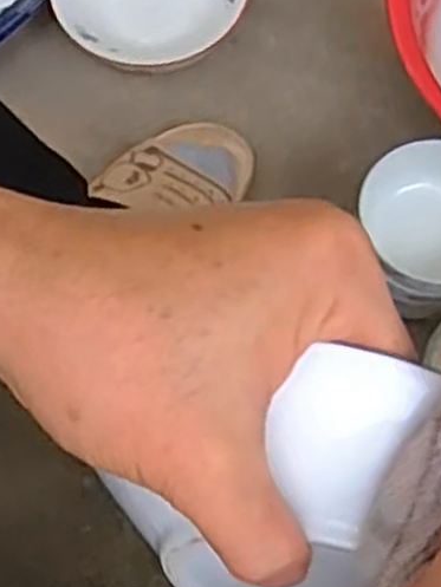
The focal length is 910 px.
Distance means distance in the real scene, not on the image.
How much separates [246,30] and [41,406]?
2.394ft

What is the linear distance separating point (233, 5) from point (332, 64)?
0.388ft

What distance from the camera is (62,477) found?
0.831 m

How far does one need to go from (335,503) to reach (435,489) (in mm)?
33

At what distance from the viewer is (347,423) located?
0.236 metres

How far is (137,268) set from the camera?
21.6cm

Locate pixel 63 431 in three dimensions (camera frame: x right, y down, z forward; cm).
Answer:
(-3.9, 3.4, 22.2)

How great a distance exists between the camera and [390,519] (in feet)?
0.742

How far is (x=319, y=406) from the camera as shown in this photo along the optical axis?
23.5 cm

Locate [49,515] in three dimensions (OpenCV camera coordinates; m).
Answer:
(-0.155, 0.201, 0.822)

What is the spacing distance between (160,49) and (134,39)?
2.7cm

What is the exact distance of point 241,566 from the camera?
22.8 centimetres

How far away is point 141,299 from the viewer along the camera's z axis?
21.3 centimetres

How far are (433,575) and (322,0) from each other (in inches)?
30.56

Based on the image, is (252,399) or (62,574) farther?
(62,574)

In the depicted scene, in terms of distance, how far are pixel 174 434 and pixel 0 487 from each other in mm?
663

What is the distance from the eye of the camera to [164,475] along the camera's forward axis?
0.705 feet

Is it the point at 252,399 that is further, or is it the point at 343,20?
the point at 343,20

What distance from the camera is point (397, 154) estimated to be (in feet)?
2.278

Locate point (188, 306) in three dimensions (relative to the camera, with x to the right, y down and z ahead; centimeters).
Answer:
(-0.8, 0.3, 21.4)
